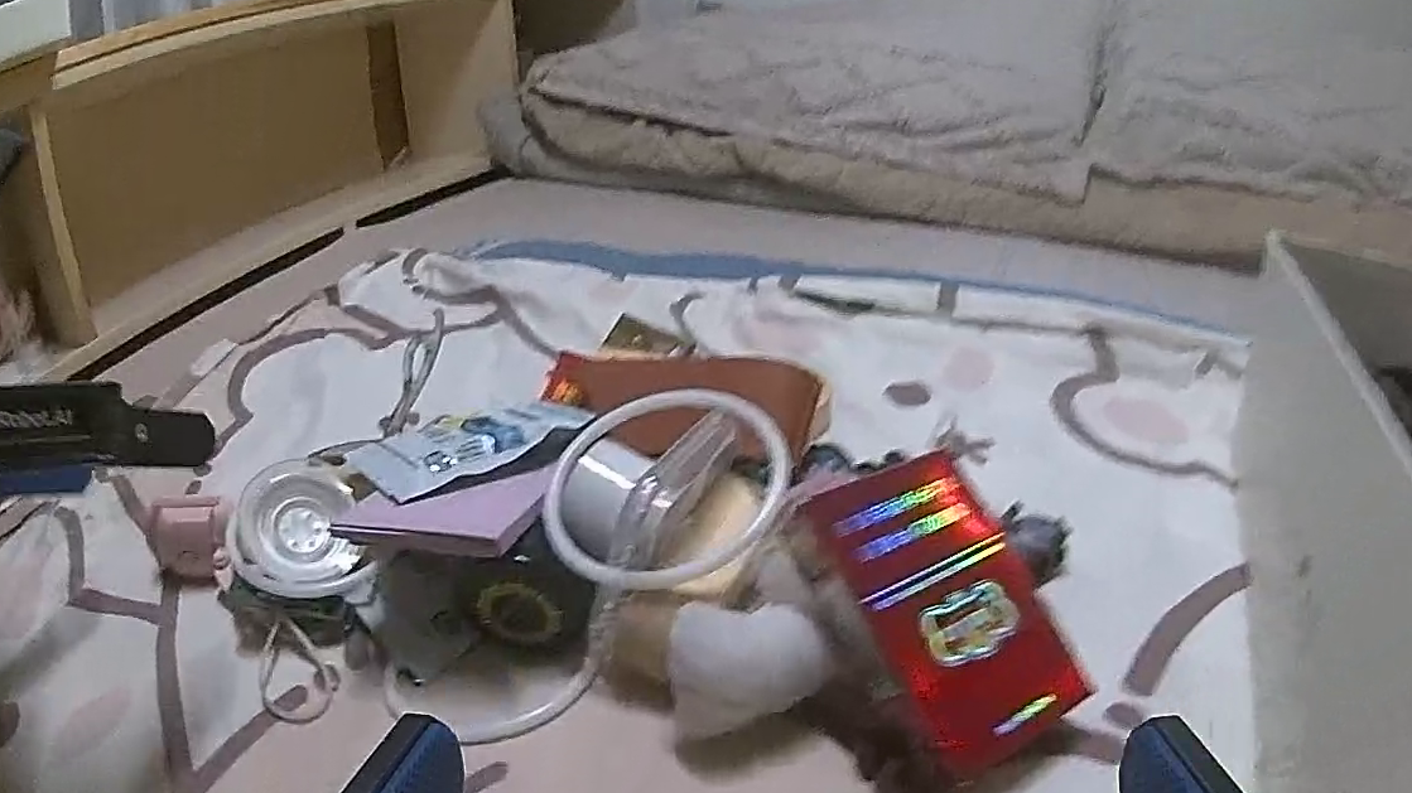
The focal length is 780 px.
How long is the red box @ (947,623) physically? 8.5 cm.
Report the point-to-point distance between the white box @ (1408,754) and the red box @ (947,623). 12.2 cm.
